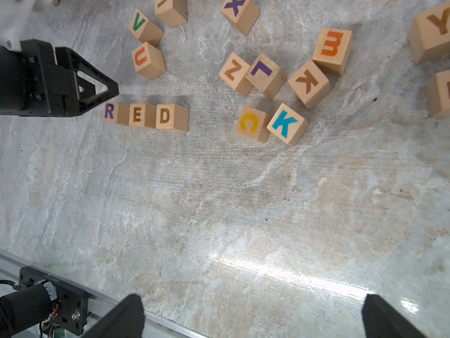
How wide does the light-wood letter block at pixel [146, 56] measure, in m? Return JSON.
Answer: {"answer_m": 0.040}
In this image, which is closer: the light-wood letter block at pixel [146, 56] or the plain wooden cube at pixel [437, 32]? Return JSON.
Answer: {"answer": "plain wooden cube"}
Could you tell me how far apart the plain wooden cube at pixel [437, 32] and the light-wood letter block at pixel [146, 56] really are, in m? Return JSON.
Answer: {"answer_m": 0.322}
